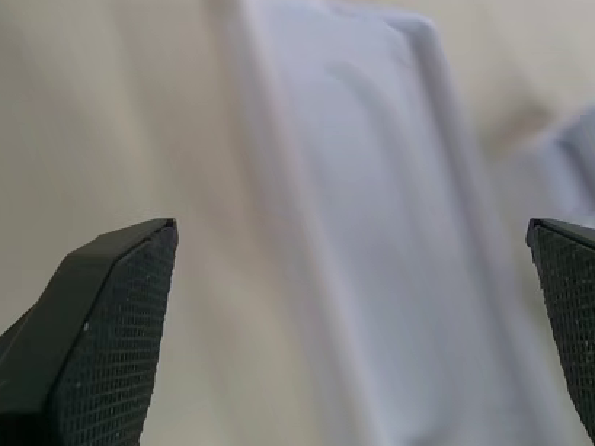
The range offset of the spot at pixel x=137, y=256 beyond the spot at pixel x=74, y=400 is two centimetres.
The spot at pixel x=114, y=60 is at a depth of sixteen centimetres.
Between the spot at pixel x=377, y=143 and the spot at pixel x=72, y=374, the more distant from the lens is the spot at pixel x=377, y=143.
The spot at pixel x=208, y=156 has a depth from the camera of seventeen centimetres.
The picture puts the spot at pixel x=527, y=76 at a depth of thirty-one centimetres.
